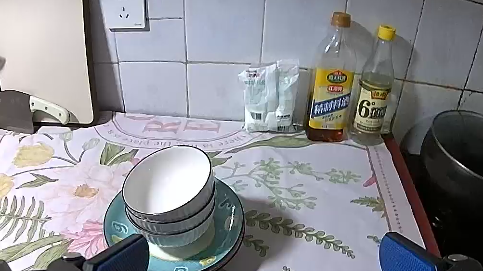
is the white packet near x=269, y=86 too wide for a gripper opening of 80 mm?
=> Yes
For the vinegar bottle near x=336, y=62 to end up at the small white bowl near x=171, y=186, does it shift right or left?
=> Left
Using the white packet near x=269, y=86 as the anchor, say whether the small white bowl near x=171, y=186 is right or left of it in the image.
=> Left
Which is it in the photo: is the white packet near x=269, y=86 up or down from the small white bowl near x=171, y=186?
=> Up
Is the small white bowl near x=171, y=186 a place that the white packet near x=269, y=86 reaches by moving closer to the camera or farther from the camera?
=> Closer
